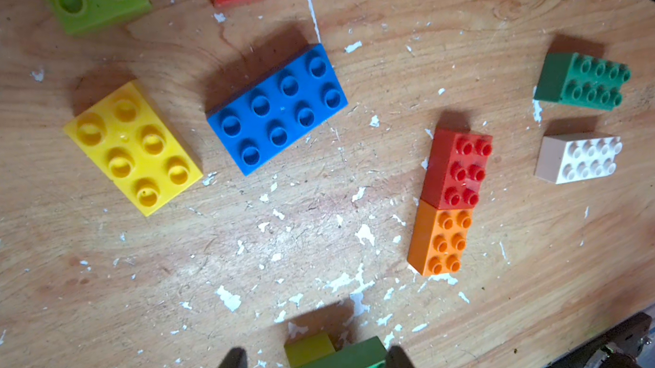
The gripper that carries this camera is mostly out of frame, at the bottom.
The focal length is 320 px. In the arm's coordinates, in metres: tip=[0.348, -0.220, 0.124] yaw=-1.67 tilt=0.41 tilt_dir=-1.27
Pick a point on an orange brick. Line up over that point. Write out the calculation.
Orange brick: pixel (437, 242)
Spot straight below the gripper: (248, 220)
Gap right in the image ≈ 0.122 m
Gap up in the image ≈ -0.026 m
Image right, in the arm's axes = (cos(yaw), sin(yaw)) = (cos(-1.67), sin(-1.67)) = (-0.099, -0.995)
Image up, in the arm's axes = (-sin(yaw), cos(yaw)) = (0.995, -0.099)
Move = gap right * image right + gap up * image up = 0.122 * (-0.099, -0.995) + (-0.026) * (0.995, -0.099) = (-0.038, -0.119) m
Goal = tip + move = (0.348, -0.220) + (-0.038, -0.119) = (0.310, -0.339) m
Distance to move = sqrt((-0.038)^2 + (-0.119)^2) = 0.125 m
Lined up to begin with (within 0.02 m)? 0.125 >= 0.02, so no
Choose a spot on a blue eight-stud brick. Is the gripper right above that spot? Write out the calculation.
Blue eight-stud brick: pixel (278, 108)
Spot straight below the gripper: (248, 220)
Gap right in the image ≈ 0.015 m
Gap up in the image ≈ 0.062 m
Image right, in the arm's axes = (cos(yaw), sin(yaw)) = (cos(-1.67), sin(-1.67)) = (-0.099, -0.995)
Image up, in the arm's axes = (-sin(yaw), cos(yaw)) = (0.995, -0.099)
Move = gap right * image right + gap up * image up = 0.015 * (-0.099, -0.995) + 0.062 * (0.995, -0.099) = (0.060, -0.021) m
Goal = tip + move = (0.348, -0.220) + (0.060, -0.021) = (0.408, -0.241) m
Distance to move = sqrt(0.060^2 + (-0.021)^2) = 0.064 m
Lined up (within 0.02 m)? 0.064 >= 0.02, so no
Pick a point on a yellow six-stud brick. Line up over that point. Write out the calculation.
Yellow six-stud brick: pixel (132, 147)
Spot straight below the gripper: (248, 220)
Gap right in the image ≈ -0.050 m
Gap up in the image ≈ 0.048 m
Image right, in the arm's axes = (cos(yaw), sin(yaw)) = (cos(-1.67), sin(-1.67)) = (-0.099, -0.995)
Image up, in the arm's axes = (-sin(yaw), cos(yaw)) = (0.995, -0.099)
Move = gap right * image right + gap up * image up = -0.050 * (-0.099, -0.995) + 0.048 * (0.995, -0.099) = (0.053, 0.045) m
Goal = tip + move = (0.348, -0.220) + (0.053, 0.045) = (0.401, -0.175) m
Distance to move = sqrt(0.053^2 + 0.045^2) = 0.070 m
Lined up to begin with (within 0.02 m)? 0.070 >= 0.02, so no
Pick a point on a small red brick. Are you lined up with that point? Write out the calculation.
Small red brick: pixel (455, 167)
Spot straight below the gripper: (248, 220)
Gap right in the image ≈ 0.128 m
Gap up in the image ≈ 0.023 m
Image right, in the arm's axes = (cos(yaw), sin(yaw)) = (cos(-1.67), sin(-1.67)) = (-0.099, -0.995)
Image up, in the arm's axes = (-sin(yaw), cos(yaw)) = (0.995, -0.099)
Move = gap right * image right + gap up * image up = 0.128 * (-0.099, -0.995) + 0.023 * (0.995, -0.099) = (0.010, -0.130) m
Goal = tip + move = (0.348, -0.220) + (0.010, -0.130) = (0.358, -0.350) m
Distance to move = sqrt(0.010^2 + (-0.130)^2) = 0.130 m
Lined up (within 0.02 m)? 0.130 >= 0.02, so no
